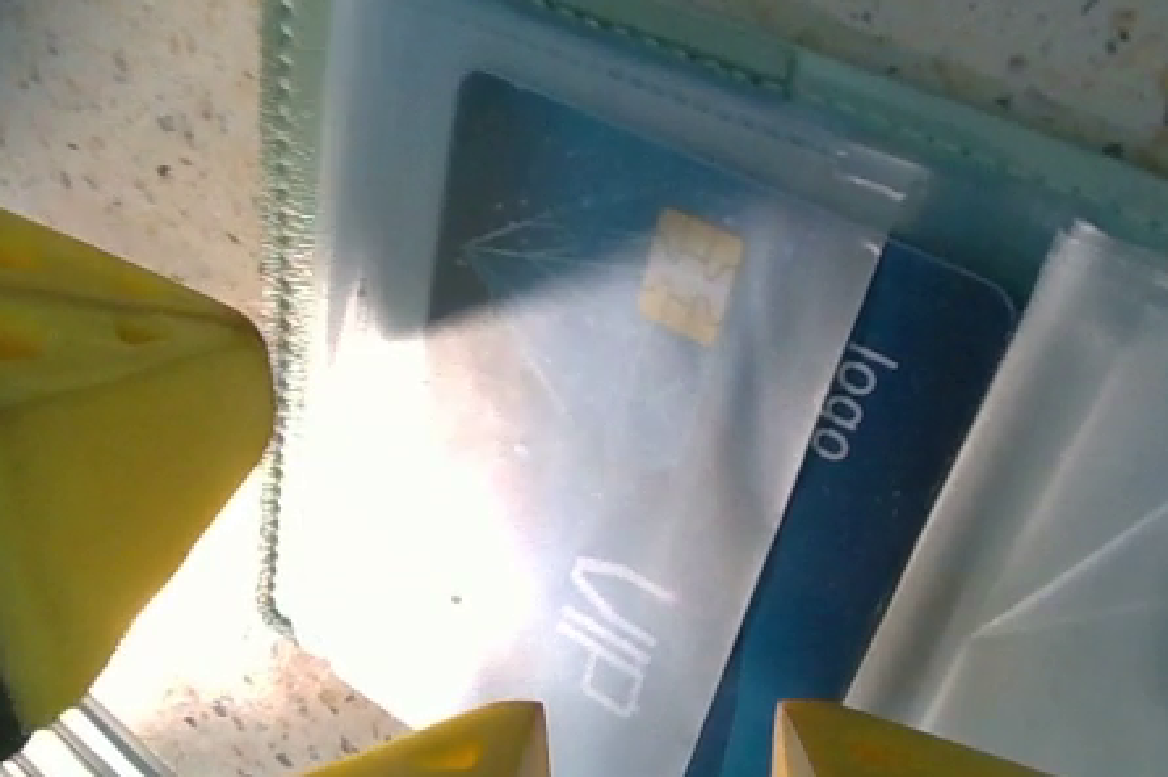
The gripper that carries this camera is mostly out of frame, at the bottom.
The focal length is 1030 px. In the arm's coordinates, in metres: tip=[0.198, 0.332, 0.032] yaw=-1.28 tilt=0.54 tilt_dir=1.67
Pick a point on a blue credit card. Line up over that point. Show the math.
Blue credit card: pixel (935, 324)
Spot straight below the gripper: (731, 668)
Gap right in the picture ~ 0.017 m
Gap up in the picture ~ 0.039 m
Picture right, in the arm's axes = (cos(yaw), sin(yaw)) = (cos(-1.28), sin(-1.28)) = (0.287, -0.958)
Picture up, in the arm's axes = (-sin(yaw), cos(yaw)) = (0.958, 0.287)
Move = gap right * picture right + gap up * picture up = 0.017 * (0.287, -0.958) + 0.039 * (0.958, 0.287) = (0.042, -0.005) m
New position = tip + move = (0.198, 0.332) + (0.042, -0.005) = (0.240, 0.327) m
Length of the move = sqrt(0.042**2 + (-0.005)**2) = 0.042 m
Already lined up (within 0.02 m)? 0.042 >= 0.02, so no
